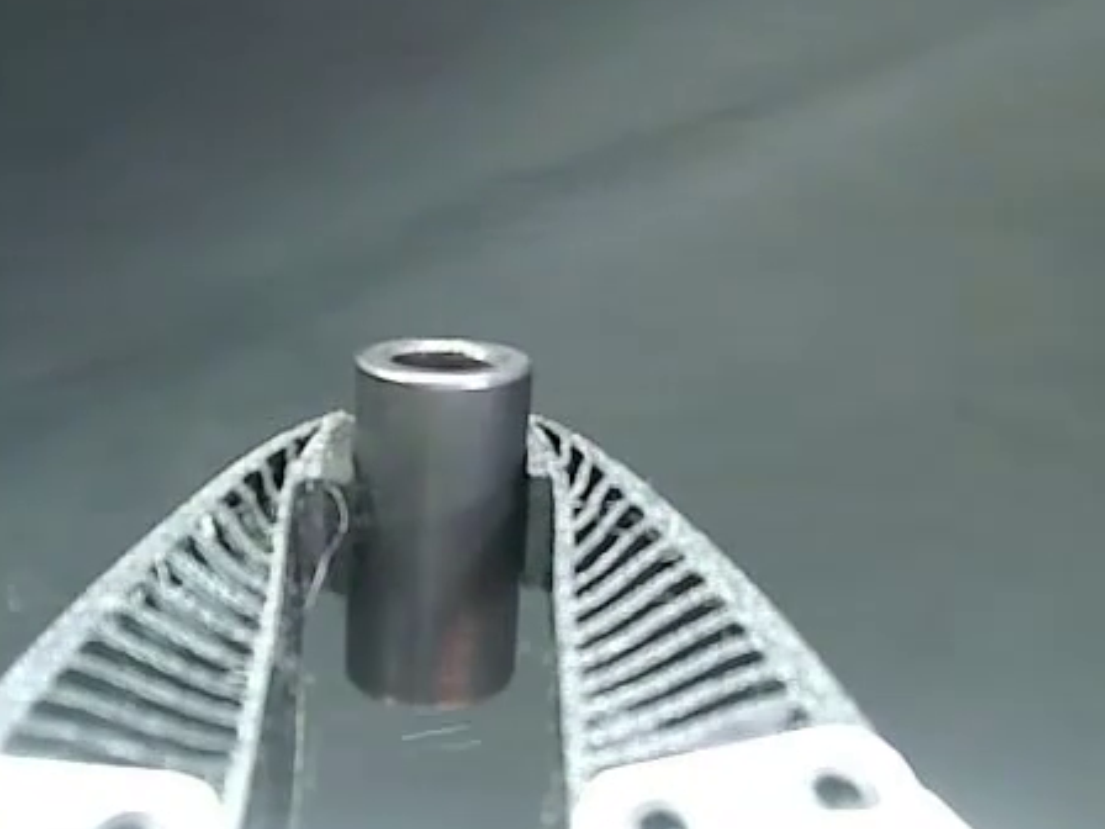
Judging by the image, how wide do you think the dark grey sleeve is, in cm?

1.9 cm

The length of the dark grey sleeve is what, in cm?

4.1 cm

